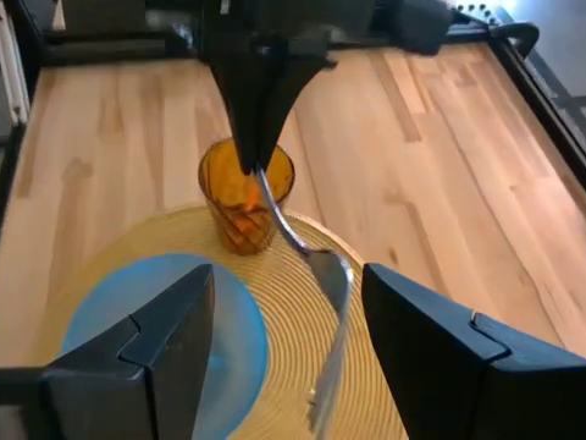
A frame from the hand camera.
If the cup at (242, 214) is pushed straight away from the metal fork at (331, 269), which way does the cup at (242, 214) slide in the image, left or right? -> left
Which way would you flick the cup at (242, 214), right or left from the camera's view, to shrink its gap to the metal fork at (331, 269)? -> right
